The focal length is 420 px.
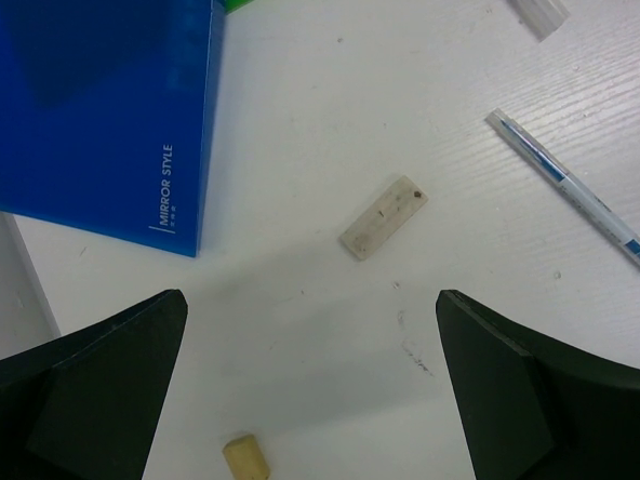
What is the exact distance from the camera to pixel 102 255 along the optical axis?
0.31m

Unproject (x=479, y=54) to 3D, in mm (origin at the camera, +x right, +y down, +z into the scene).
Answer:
(90, -104, 237)

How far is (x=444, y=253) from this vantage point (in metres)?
0.25

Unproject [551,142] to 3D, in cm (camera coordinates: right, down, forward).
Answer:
(12.9, -5.4, 23.2)

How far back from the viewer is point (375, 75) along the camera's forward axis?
252 mm

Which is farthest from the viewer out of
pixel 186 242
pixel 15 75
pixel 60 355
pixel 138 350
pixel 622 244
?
pixel 15 75

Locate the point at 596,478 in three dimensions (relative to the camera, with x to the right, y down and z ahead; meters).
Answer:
(0.044, 0.038, 0.065)

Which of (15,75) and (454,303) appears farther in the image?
(15,75)

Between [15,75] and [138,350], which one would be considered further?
[15,75]

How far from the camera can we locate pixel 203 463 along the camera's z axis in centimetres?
31.1

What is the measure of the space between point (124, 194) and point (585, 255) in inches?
11.45

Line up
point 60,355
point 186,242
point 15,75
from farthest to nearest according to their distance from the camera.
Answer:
point 15,75 → point 186,242 → point 60,355

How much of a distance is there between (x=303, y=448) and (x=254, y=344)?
0.08 metres

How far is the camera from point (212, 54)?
26.3 cm

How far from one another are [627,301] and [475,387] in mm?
176

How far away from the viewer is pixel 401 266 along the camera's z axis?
26.0 cm

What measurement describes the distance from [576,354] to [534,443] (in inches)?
0.82

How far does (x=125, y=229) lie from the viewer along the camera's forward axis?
293mm

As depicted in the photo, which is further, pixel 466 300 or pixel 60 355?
pixel 466 300

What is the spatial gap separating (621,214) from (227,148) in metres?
0.24

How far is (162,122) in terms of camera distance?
275mm

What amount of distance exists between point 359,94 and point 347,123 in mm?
18

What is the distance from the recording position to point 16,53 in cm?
30.9
